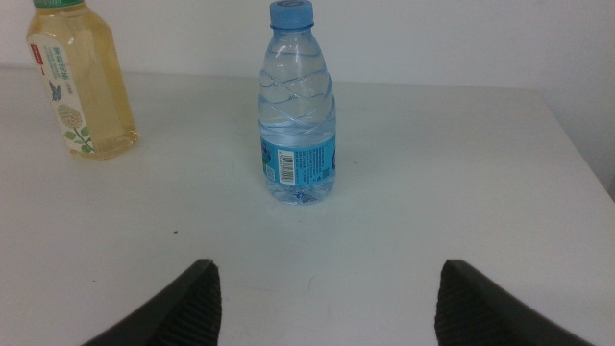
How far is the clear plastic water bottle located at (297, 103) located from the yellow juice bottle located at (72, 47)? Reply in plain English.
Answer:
21.9 cm
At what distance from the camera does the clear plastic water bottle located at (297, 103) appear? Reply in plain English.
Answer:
Maybe 33.3 cm.
